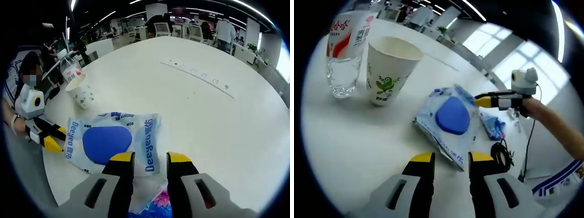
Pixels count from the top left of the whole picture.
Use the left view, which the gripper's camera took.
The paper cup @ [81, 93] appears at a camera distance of 18 cm.
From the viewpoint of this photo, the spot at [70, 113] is 23 cm away.
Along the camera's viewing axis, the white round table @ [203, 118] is 17 cm out.
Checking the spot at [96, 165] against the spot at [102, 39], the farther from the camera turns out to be the spot at [102, 39].
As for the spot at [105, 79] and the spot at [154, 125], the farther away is the spot at [105, 79].
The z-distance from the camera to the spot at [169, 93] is 23 cm.
